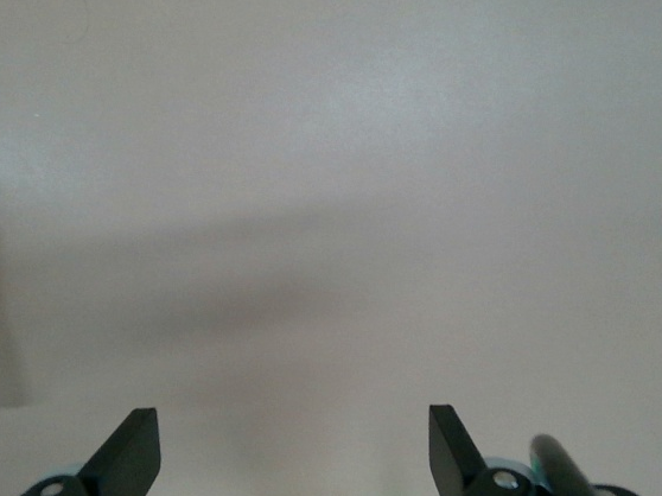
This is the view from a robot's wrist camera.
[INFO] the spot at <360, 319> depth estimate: 57.5 cm
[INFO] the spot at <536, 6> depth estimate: 50.0 cm
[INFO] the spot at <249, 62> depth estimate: 51.4 cm
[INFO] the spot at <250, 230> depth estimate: 55.3 cm
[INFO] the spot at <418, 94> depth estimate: 52.0 cm
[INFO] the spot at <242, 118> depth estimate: 52.7 cm
